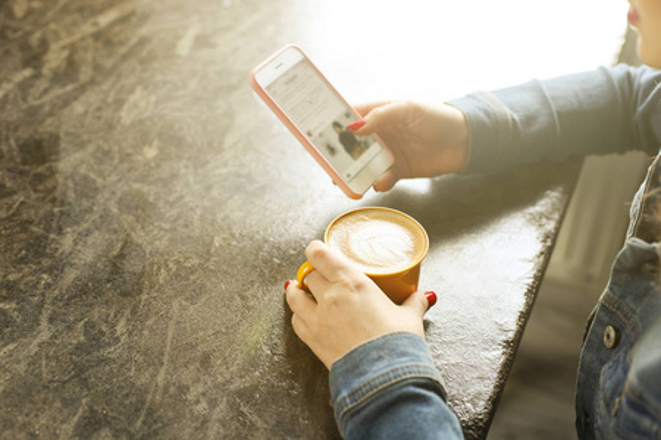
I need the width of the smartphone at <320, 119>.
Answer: Maybe 5.4 cm.
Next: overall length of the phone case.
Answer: 14.4 cm end to end.
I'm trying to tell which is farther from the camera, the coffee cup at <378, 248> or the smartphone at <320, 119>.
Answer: I'd go with the smartphone.
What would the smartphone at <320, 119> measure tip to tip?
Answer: Roughly 14.5 cm at its longest.
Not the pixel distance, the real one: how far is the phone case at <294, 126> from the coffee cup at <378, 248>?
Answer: About 15.5 cm, straight-line.
